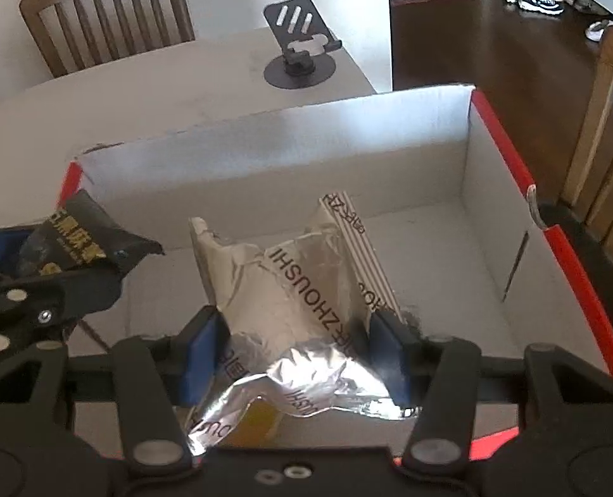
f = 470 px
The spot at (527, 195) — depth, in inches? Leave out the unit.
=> 9.0
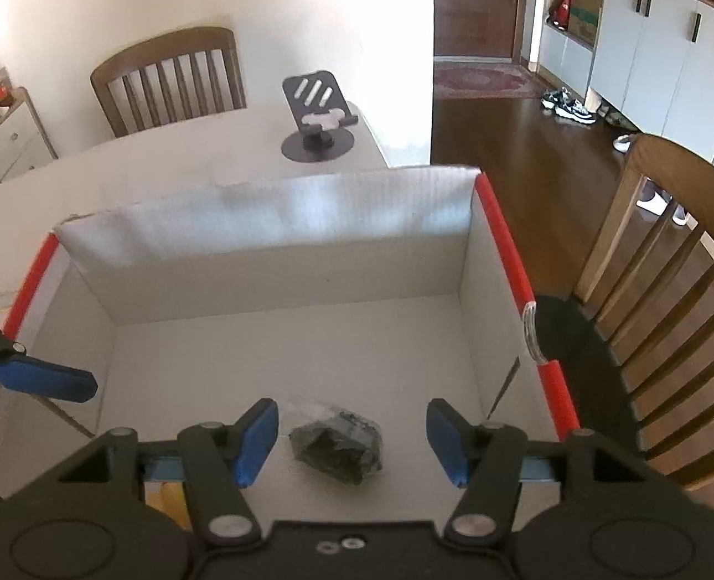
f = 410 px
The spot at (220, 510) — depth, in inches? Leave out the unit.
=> 2.3
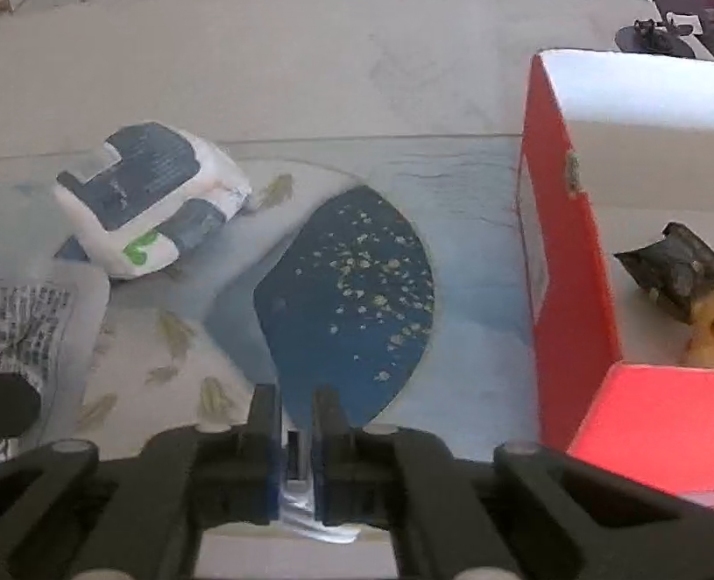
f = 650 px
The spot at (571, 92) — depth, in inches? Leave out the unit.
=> 13.6
